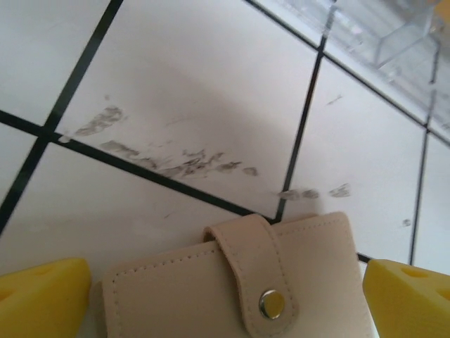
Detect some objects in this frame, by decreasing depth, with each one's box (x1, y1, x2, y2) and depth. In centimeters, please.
- clear plastic container: [330, 0, 438, 110], 18.5 cm
- beige leather wallet: [93, 213, 372, 338], 9.2 cm

